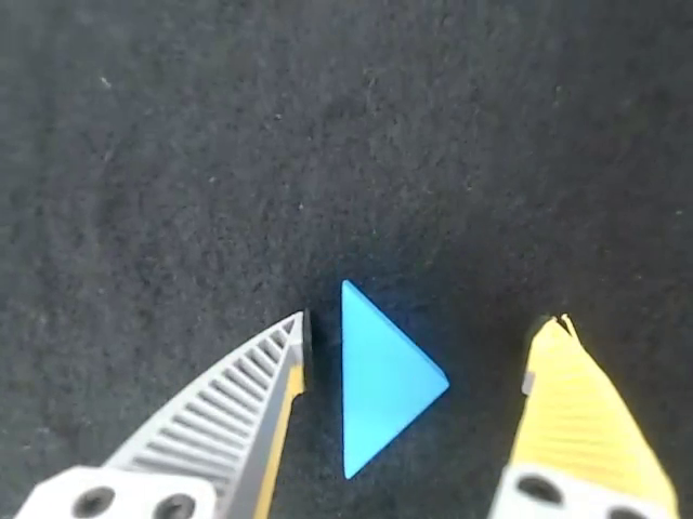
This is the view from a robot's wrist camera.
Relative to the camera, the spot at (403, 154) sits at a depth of eleven centimetres.
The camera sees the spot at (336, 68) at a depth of eleven centimetres.
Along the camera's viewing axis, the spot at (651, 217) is twelve centimetres out.
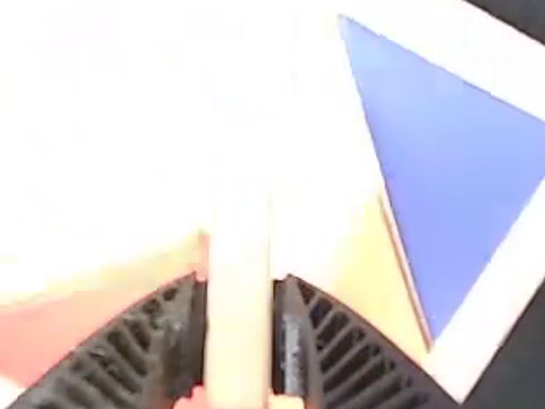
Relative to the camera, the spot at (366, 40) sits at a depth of fifteen centimetres.
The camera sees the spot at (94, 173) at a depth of sixteen centimetres.
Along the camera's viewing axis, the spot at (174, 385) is eleven centimetres out.
